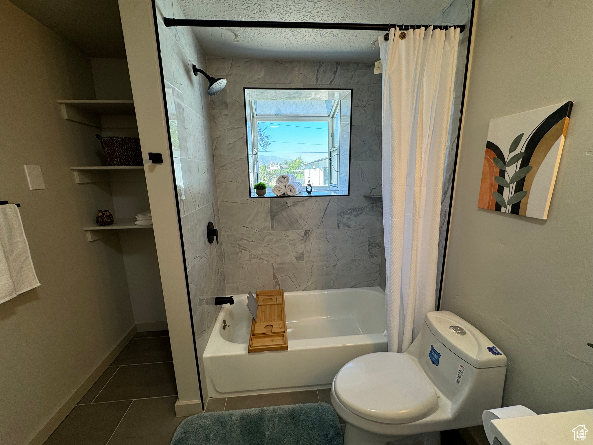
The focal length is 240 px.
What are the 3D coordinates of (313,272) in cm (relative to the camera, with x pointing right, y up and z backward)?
(17, -49, -231)

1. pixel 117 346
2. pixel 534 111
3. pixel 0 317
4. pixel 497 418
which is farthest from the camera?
pixel 117 346

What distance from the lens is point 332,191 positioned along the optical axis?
2354mm

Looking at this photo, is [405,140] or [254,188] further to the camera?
[254,188]

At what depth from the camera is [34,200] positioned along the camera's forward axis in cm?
129

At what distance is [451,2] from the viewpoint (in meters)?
1.31

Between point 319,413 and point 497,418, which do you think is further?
point 319,413

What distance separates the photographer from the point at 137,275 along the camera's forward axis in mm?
2102

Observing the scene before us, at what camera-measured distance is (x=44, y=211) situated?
135 cm

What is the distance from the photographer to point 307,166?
8.02 ft

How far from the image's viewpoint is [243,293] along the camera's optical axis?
2.30m

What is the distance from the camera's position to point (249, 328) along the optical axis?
82.7 inches

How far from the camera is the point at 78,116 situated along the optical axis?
1584 mm

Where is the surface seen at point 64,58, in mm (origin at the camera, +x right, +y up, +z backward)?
(-1471, 1041, -1500)

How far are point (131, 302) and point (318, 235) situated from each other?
1822mm

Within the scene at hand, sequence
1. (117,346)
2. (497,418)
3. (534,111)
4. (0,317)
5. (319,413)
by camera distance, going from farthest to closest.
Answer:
(117,346) > (319,413) > (0,317) > (534,111) > (497,418)

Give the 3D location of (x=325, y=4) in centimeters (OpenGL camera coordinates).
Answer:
(16, 124, -134)

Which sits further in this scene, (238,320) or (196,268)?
(238,320)

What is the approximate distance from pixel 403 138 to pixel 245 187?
4.38 feet

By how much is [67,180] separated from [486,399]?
2563 millimetres

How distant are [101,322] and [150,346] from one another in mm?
464

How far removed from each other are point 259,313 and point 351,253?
1.01m

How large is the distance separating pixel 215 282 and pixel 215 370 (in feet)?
2.03
